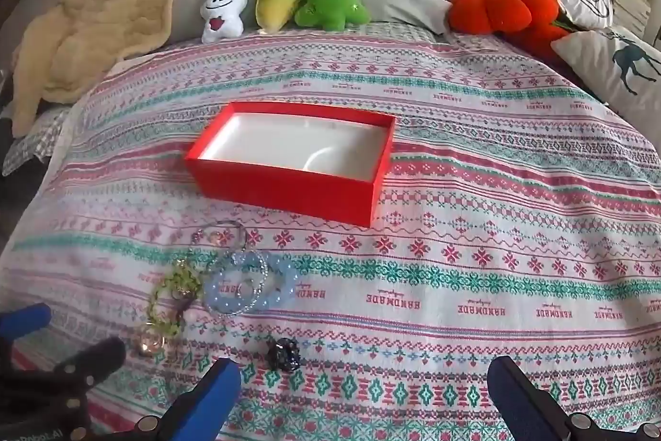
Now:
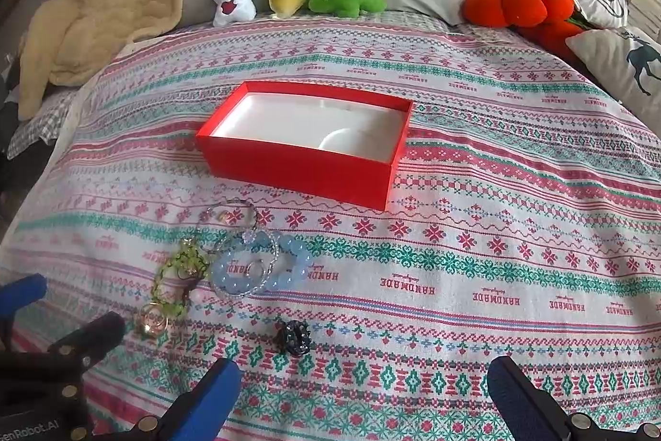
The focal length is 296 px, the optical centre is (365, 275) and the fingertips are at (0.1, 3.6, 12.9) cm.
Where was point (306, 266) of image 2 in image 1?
[294, 285]
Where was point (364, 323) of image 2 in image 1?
[351, 339]
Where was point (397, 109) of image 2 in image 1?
[380, 125]
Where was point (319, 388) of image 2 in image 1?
[310, 402]
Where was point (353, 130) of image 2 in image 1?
[337, 148]
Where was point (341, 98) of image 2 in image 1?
[326, 117]
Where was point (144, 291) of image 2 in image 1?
[140, 311]
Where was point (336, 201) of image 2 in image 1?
[322, 220]
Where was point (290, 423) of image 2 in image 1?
[283, 436]
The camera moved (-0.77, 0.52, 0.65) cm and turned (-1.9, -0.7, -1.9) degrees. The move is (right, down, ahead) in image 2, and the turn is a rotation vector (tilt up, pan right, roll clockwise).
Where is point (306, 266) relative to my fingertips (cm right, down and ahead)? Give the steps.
Same point in image 1: (294, 285)
Lens distortion: small
Without the rotation = (294, 285) rotated by (1.9, 0.7, 1.9) degrees = (298, 273)
Disparity in x = 298 - 306 = -8 px, too small to triangulate
Depth ≈ 21.8 cm
Right of the camera = (x - centre x) * depth / focal length = (306 - 365) * 21.8 / 296 = -4.3 cm
Down from the camera = (y - centre y) * depth / focal length = (266 - 275) * 21.8 / 296 = -0.7 cm
Offset = (right, down, depth) - fingertips = (-4.3, -0.7, 21.8) - (0.1, 3.6, 12.9) = (-4.4, -4.3, 8.9) cm
Would closing now pinch that exact spot? no
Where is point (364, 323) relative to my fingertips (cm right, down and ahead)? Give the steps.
Same point in image 1: (351, 339)
Lens distortion: small
Without the rotation = (351, 339) rotated by (1.9, 0.7, 1.9) degrees = (353, 328)
Disparity in x = 353 - 364 = -11 px
Pixels from centre = 353 - 365 = -12 px
Depth = (focal length * move right - pixels from centre * move ahead) / disparity = (296 * (-0.77) - (-12) * 0.65) / (-11) = (-227.92 - (-7.8)) / (-11) = -220.12 / (-11) = 20.0 cm
Right of the camera = (x - centre x) * depth / focal length = (364 - 365) * 20.0 / 296 = -0.1 cm
Down from the camera = (y - centre y) * depth / focal length = (323 - 275) * 20.0 / 296 = 3.2 cm
Offset = (right, down, depth) - fingertips = (-0.1, 3.2, 20.0) - (0.1, 3.6, 12.9) = (-0.2, -0.4, 7.1) cm
Would closing now pinch that exact spot? no
